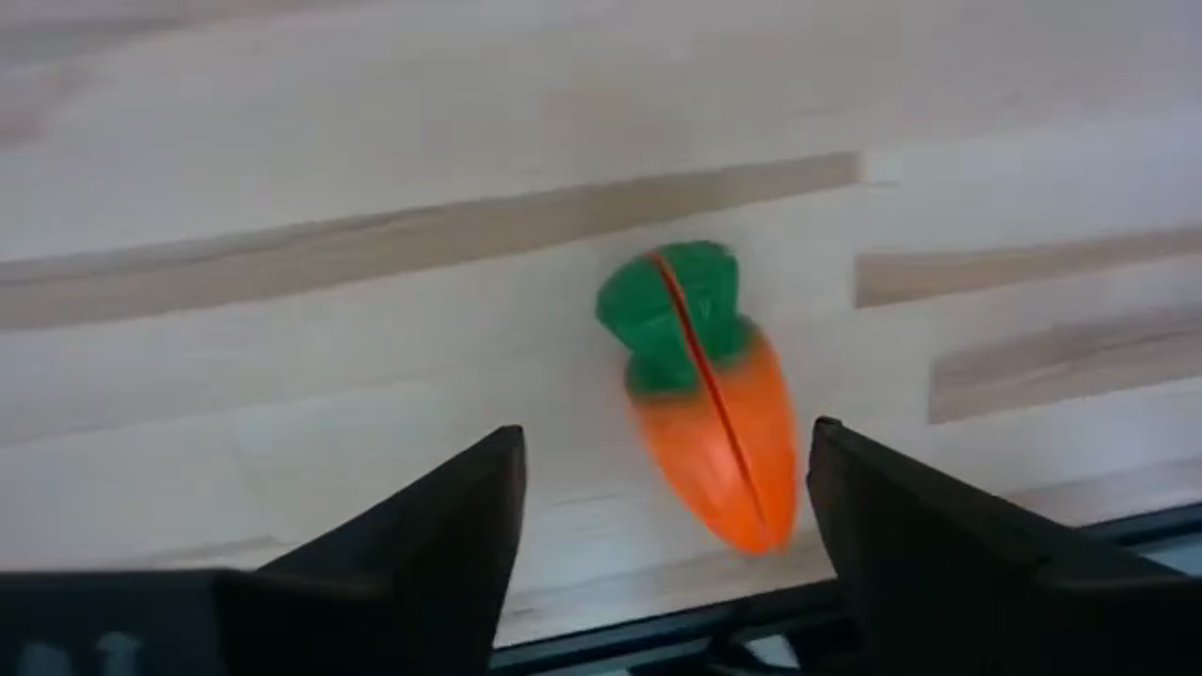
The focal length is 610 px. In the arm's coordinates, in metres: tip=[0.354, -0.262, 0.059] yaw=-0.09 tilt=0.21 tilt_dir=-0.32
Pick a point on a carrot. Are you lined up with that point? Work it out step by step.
Carrot: at (705, 399)
Going straight down, the gripper lands at: (599, 330)
Error right in the image ≈ 0.017 m
Error up in the image ≈ -0.004 m
Image right, in the arm's axes = (cos(yaw), sin(yaw)) = (cos(-0.09), sin(-0.09)) = (0.996, -0.090)
Image up, in the arm's axes = (-sin(yaw), cos(yaw)) = (0.090, 0.996)
Move = error right * image right + error up * image up = 0.017 * (0.996, -0.090) + (-0.004) * (0.090, 0.996) = (0.017, -0.006) m
Target = tip + move = (0.354, -0.262) + (0.017, -0.006) = (0.371, -0.268) m
Distance to move = sqrt(0.017^2 + (-0.006)^2) = 0.018 m
Lined up (within 0.02 m)? 0.018 < 0.02, so yes
